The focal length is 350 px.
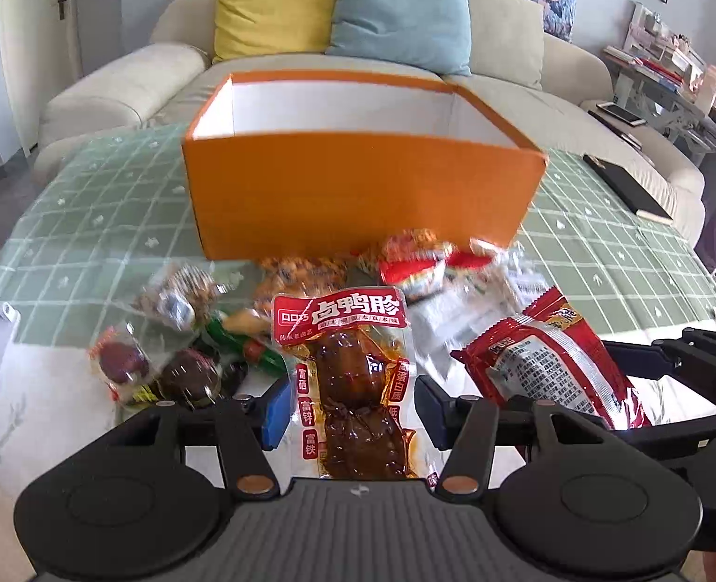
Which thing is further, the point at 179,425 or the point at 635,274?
the point at 635,274

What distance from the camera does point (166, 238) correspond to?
304 mm

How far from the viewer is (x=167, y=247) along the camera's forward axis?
296 millimetres

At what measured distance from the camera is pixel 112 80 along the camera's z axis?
1.794ft

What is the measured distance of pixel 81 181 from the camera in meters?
0.371

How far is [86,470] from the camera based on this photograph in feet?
0.166

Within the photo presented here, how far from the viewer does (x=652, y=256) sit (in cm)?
39.6

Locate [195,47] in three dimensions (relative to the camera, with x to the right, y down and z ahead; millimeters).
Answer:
(-555, -839, 883)

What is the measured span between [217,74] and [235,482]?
0.947m

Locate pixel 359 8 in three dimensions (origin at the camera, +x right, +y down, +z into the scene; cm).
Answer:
(0.4, -84.7, 79.2)

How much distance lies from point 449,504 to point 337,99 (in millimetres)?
438

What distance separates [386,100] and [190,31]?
1.011 m

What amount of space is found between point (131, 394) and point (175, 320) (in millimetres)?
59

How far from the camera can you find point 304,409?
14.1cm

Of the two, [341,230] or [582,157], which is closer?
[341,230]

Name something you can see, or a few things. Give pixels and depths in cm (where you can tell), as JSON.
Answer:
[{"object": "green checked cloth", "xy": [99, 198], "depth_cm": 34.3}, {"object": "beige sofa", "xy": [123, 81], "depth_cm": 55.9}, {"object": "clear meat pouch", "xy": [352, 386]}]

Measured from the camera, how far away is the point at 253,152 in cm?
21.9

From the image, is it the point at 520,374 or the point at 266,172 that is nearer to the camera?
the point at 520,374
